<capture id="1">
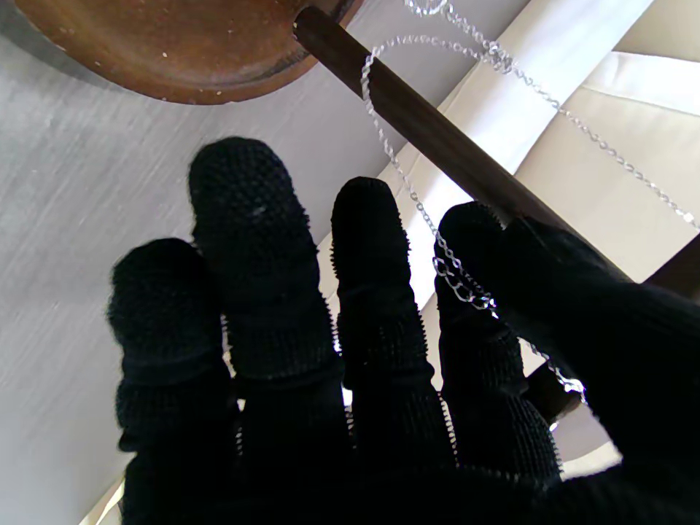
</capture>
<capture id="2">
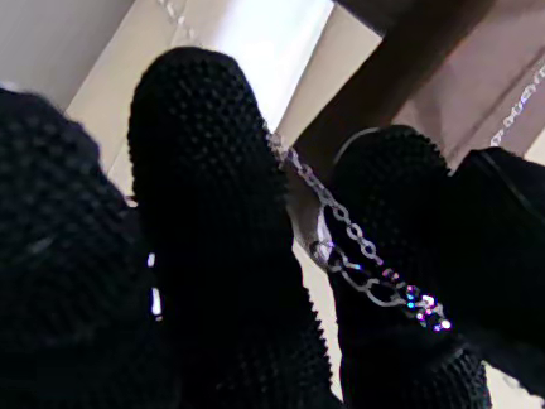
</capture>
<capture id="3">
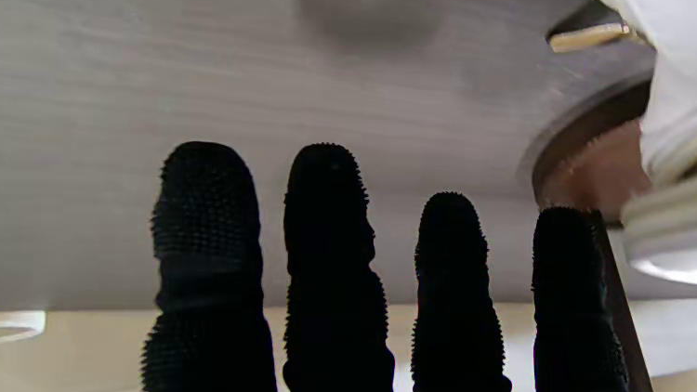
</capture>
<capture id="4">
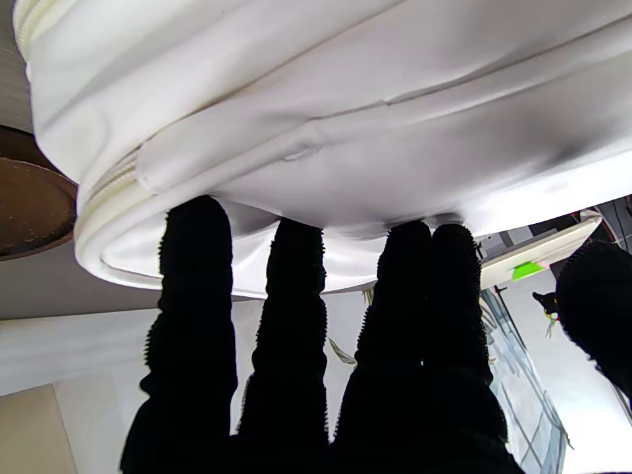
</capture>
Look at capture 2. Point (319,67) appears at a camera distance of 35.7 cm.
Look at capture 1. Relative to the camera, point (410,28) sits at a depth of 20.9 cm.
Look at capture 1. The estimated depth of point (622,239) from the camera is 27.3 cm.
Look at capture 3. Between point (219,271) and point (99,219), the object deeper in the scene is point (99,219).
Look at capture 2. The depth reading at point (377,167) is 9.5 cm.
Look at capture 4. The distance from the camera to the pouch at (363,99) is 7.9 cm.
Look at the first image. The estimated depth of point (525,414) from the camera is 10.1 cm.
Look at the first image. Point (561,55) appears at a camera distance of 27.3 cm.
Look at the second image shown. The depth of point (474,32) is 12.8 cm.
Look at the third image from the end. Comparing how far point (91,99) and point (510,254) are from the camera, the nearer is point (510,254).
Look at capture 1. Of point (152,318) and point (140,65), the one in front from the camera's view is point (152,318).
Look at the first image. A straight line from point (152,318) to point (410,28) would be 20.3 cm long.
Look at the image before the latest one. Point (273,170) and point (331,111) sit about 4.5 cm from each other.
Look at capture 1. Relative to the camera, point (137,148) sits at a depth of 14.5 cm.
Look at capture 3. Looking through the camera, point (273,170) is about 21.8 cm away.
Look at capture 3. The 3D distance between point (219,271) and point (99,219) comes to 17.4 cm.
